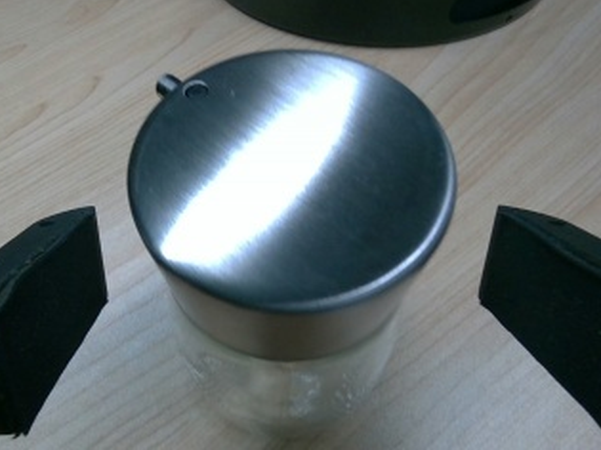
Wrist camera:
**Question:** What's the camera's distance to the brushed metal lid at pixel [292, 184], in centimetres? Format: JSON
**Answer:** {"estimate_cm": 7.0}

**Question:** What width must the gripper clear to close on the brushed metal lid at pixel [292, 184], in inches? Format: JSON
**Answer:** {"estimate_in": 2.1}

